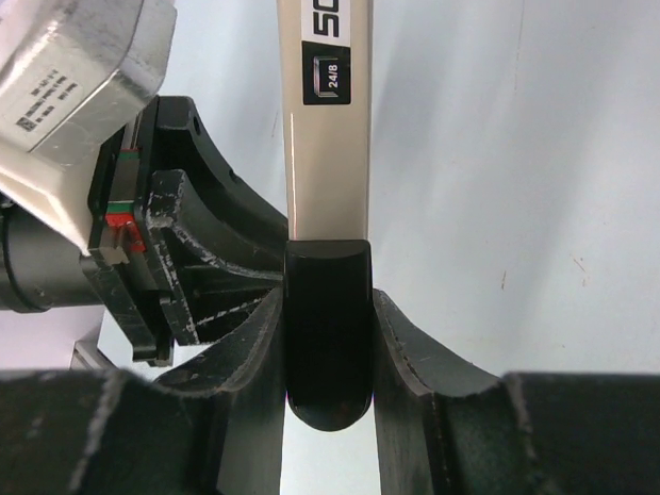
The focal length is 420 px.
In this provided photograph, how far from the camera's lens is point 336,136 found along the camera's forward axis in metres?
0.131

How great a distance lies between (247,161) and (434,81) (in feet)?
0.634

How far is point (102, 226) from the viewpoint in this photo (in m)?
0.152

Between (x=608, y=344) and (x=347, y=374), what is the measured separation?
15.2 centimetres

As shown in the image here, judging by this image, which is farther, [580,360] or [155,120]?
[580,360]

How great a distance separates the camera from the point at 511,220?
241 mm

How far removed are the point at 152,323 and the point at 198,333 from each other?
0.068ft

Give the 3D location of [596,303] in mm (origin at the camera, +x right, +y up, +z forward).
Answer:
(136, -29, 208)

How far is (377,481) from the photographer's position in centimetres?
27.1

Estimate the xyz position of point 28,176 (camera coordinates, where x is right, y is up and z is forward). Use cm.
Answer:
(-9.7, 2.3, 13.3)

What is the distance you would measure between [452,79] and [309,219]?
197 mm

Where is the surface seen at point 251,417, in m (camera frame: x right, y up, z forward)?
(-0.015, -0.033, 0.080)

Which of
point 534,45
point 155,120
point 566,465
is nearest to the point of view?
point 566,465

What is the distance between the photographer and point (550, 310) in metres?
0.221

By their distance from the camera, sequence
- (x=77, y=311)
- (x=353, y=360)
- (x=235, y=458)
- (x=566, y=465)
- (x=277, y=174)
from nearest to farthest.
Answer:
(x=566, y=465) < (x=235, y=458) < (x=353, y=360) < (x=277, y=174) < (x=77, y=311)

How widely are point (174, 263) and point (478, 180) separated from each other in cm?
18.5

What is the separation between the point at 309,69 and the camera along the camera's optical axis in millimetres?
127

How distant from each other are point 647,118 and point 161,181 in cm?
23.3

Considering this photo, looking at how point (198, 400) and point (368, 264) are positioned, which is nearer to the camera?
point (198, 400)

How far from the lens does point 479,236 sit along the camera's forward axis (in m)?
0.252

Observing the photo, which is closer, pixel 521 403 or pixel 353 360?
pixel 521 403

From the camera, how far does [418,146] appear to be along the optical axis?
11.28 inches

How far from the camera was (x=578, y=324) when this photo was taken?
0.694 ft
